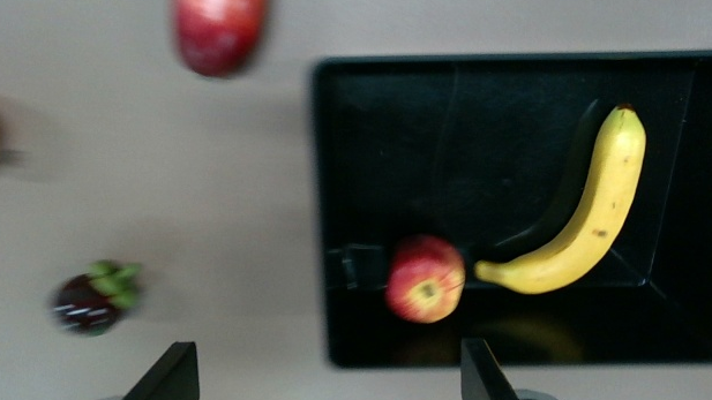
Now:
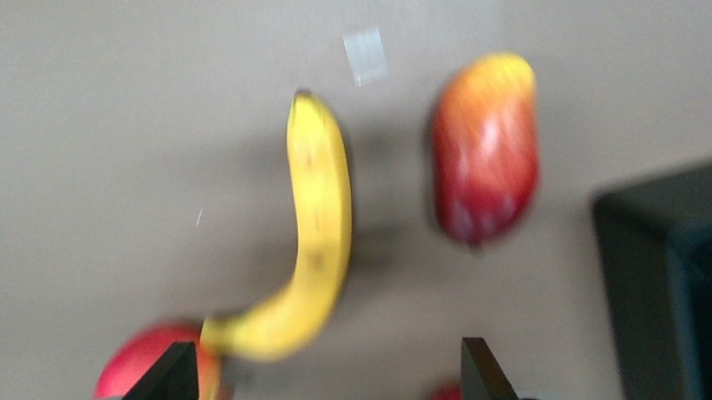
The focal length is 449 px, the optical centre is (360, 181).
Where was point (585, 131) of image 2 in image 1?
[336, 10]
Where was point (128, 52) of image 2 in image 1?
out of view
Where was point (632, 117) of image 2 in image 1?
[378, 6]
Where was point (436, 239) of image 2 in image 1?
[201, 79]
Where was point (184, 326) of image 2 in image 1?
out of view
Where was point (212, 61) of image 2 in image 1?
out of view
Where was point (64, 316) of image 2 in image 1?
out of view
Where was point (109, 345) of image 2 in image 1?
out of view
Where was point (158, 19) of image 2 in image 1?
out of view
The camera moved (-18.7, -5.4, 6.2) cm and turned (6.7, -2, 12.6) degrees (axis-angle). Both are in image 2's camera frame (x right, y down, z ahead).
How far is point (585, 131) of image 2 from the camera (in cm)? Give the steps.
Same point in image 1: (336, 10)
Lens distortion: small
With the camera's turn undone = (336, 10) rotated by (-6.7, 2, -12.6) degrees = (322, 75)
Parallax in x = 322 − 585 = -263 px
Pixels from centre = 322 − 360 = -38 px
Depth = (focal length × move right − pixels from centre × move ahead) ÷ parallax = (449 × (-18.7) − (-38) × 6.2) ÷ (-263) = (-8396.3 − (-235.6)) ÷ (-263) = -8160.7 ÷ (-263) = 31.0 cm
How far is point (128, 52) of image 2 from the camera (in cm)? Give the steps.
Same point in image 1: out of view, so can't triangulate
Estimated depth ≈ 29.3 cm
